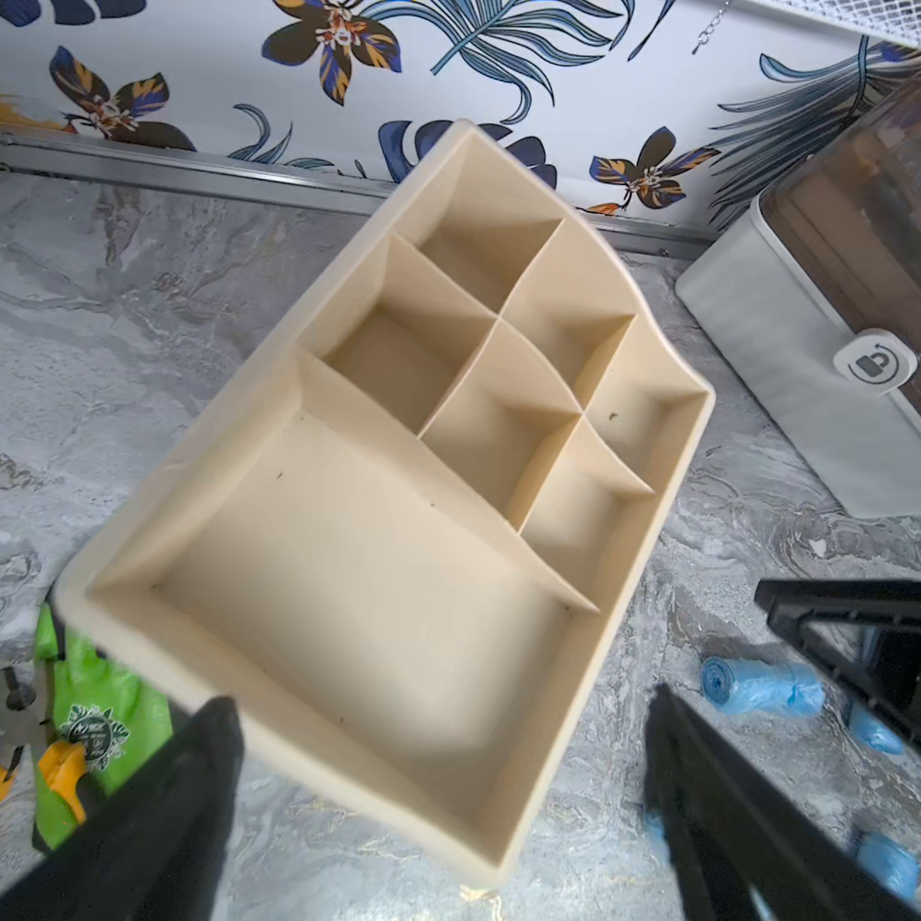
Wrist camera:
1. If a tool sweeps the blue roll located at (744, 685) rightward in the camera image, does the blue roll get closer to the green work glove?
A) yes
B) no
B
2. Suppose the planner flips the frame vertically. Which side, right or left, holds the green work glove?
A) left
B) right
A
